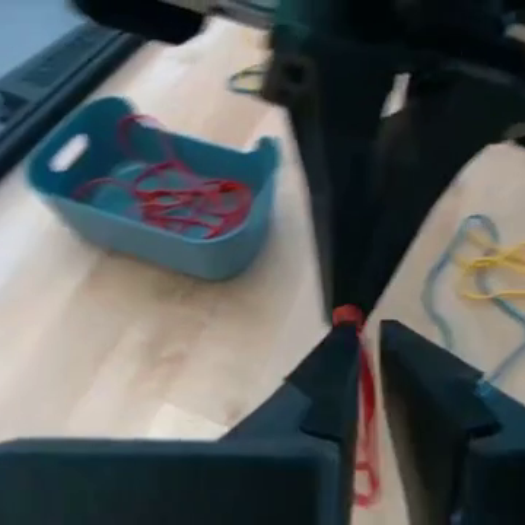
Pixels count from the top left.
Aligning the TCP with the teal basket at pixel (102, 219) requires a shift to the left.
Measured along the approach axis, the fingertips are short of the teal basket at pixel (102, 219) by 18 cm.
